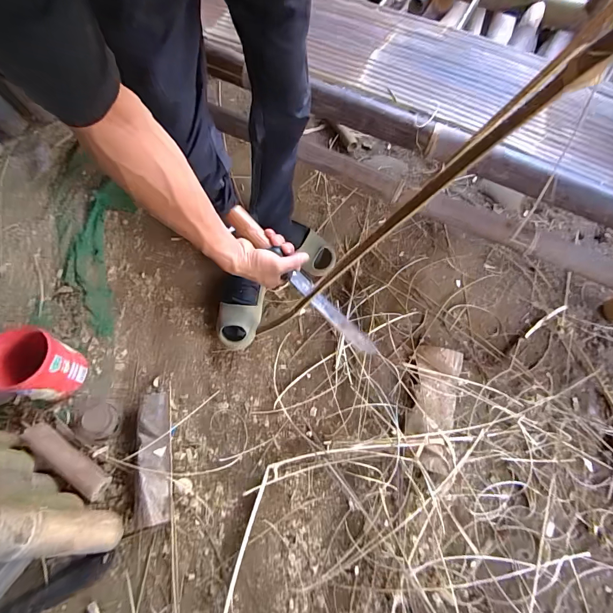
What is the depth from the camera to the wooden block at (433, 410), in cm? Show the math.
Edges: (439, 346), (426, 469)
True size across the line of sight ≈ 30.4 cm
Size in the image = sqrt((439 - 426)^2 + (469 - 346)^2) = 124 px
Focal length ≈ 350 px
Distance = focal length * true size / size in the image = 350 * 30.4 / 124 = 85.8 cm
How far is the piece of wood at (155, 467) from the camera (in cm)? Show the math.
Edges: (152, 389), (151, 527)
True size across the line of sight ≈ 31.7 cm
Size in the image = sqrt((152 - 151)^2 + (527 - 389)^2) = 138 px
Distance = focal length * true size / size in the image = 350 * 31.7 / 138 = 80.4 cm
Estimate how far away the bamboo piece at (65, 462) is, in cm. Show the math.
Edges: (24, 429), (104, 494)
True size across the line of sight ≈ 23.5 cm
Size in the image = sqrt((104 - 24)^2 + (494 - 429)^2) = 103 px
Distance = focal length * true size / size in the image = 350 * 23.5 / 103 = 79.9 cm
